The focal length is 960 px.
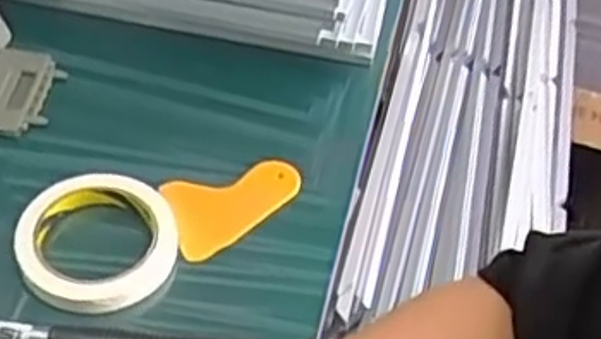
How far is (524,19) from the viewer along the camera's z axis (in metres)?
1.028

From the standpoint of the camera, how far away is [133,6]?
0.771m

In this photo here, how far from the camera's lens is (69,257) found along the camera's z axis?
64.1cm

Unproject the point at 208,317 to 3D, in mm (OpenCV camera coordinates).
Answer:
(-104, 167, 1076)

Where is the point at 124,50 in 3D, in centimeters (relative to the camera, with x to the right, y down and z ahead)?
(-14.7, -9.9, 79.8)

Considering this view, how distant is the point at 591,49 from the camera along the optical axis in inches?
64.17

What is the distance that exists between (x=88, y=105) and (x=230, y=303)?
0.308 meters

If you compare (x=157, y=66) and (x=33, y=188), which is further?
(x=33, y=188)

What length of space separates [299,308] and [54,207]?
1.485 feet

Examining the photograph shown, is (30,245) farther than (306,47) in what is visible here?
No

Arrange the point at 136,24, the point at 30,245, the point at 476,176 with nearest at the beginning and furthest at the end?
1. the point at 30,245
2. the point at 136,24
3. the point at 476,176

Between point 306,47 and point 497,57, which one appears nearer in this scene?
point 306,47

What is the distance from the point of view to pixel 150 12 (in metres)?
0.775

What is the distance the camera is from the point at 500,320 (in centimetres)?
41.1

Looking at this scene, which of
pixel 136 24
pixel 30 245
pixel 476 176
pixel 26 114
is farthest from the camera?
pixel 476 176

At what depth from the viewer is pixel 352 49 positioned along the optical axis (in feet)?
2.522

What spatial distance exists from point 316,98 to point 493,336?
1.379ft

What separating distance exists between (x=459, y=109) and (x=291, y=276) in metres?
0.251

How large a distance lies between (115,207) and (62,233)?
0.040m

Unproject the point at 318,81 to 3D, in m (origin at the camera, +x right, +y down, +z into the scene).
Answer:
(0.015, -0.073, 0.796)

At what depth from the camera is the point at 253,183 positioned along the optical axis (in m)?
0.692

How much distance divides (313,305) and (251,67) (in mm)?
349

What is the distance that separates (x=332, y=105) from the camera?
2.617 ft
